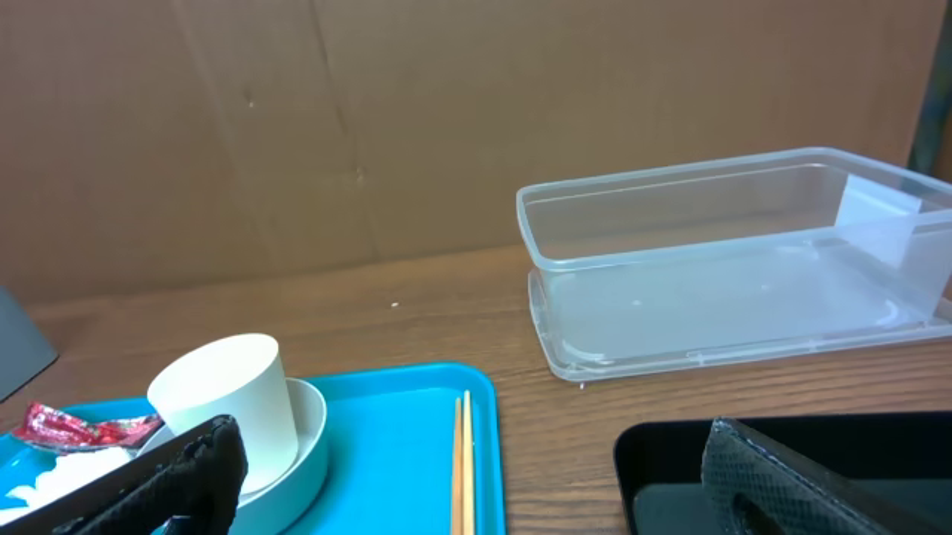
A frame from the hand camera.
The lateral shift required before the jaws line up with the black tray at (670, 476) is 116 mm right.
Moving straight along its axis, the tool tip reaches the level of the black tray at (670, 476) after 134 mm.
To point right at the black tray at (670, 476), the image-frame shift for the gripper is down.
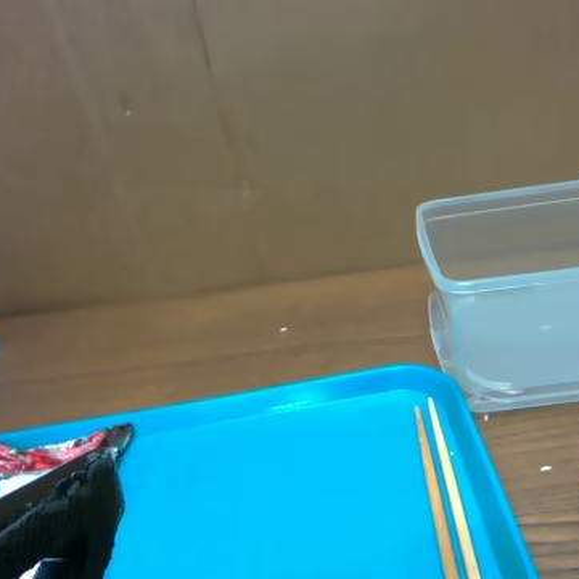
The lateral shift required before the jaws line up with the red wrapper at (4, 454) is 262 mm left.
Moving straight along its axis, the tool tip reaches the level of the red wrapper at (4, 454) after 214 mm.
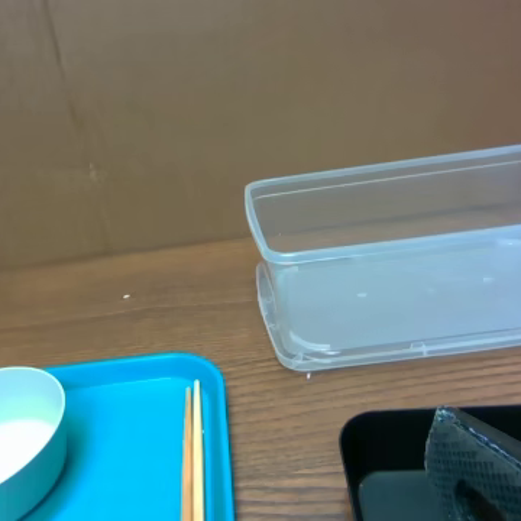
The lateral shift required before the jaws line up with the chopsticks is 7 mm left.
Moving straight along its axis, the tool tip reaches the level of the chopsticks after 167 mm.
